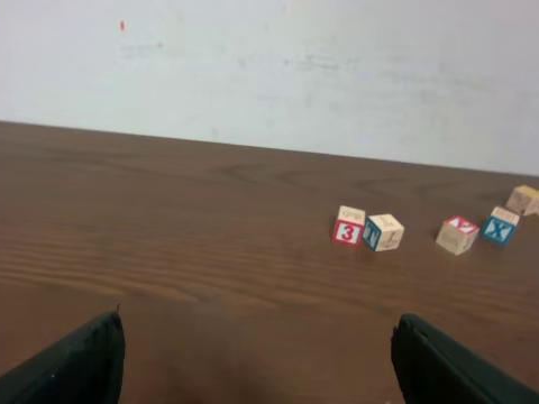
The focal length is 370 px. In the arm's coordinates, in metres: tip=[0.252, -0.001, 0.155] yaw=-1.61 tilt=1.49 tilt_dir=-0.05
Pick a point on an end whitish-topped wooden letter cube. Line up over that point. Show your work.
End whitish-topped wooden letter cube: pixel (350, 217)
Going straight down, the gripper lands: below the image
Gap right in the image ≈ 0.116 m
Gap up in the image ≈ 0.274 m
Image right, in the arm's axes = (cos(yaw), sin(yaw)) = (cos(-1.61), sin(-1.61)) = (-0.039, -0.999)
Image up, in the arm's axes = (-sin(yaw), cos(yaw)) = (0.999, -0.039)
Move = gap right × image right + gap up × image up = 0.116 × (-0.039, -0.999) + 0.274 × (0.999, -0.039) = (0.269, -0.127) m
Goal = tip + move = (0.252, -0.001) + (0.269, -0.127) = (0.521, -0.128) m
Distance to move = √(0.269² + (-0.127)²) = 0.297 m
Lined up before the move (within 0.02 m)? 0.297 ≥ 0.02, so no
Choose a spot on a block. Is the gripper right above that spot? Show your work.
Block: pixel (383, 235)
Going straight down, the gripper lands: below the image
Gap right in the image ≈ 0.150 m
Gap up in the image ≈ 0.254 m
Image right, in the arm's axes = (cos(yaw), sin(yaw)) = (cos(-1.61), sin(-1.61)) = (-0.039, -0.999)
Image up, in the arm's axes = (-sin(yaw), cos(yaw)) = (0.999, -0.039)
Move = gap right × image right + gap up × image up = 0.150 × (-0.039, -0.999) + 0.254 × (0.999, -0.039) = (0.248, -0.160) m
Goal = tip + move = (0.252, -0.001) + (0.248, -0.160) = (0.500, -0.161) m
Distance to move = √(0.248² + (-0.160)²) = 0.295 m
Lined up (within 0.02 m)? 0.295 ≥ 0.02, so no
